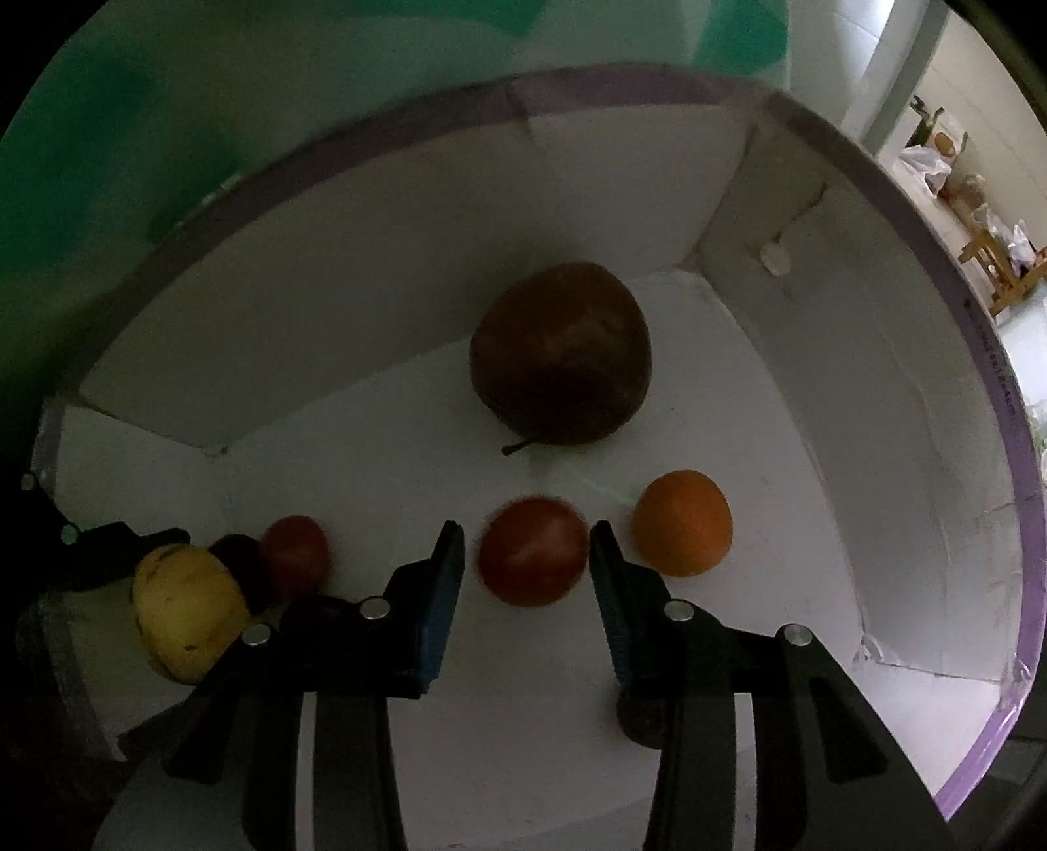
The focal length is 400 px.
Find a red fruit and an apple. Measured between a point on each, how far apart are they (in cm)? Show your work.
Red fruit: pixel (533, 550), depth ≈ 10.4 cm
Apple: pixel (561, 354), depth ≈ 12.0 cm
Difference across the image ≈ 5.6 cm
Depth difference = 12.0 − 10.4 = 1.6 cm
Distance = √(difference across the image² + depth difference²) = √(5.6² + 1.6²) = 5.8 cm
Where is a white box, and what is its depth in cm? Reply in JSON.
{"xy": [392, 314], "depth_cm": 15.1}
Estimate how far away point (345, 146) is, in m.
0.08
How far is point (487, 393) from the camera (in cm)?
14.0
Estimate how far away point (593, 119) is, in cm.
9.5
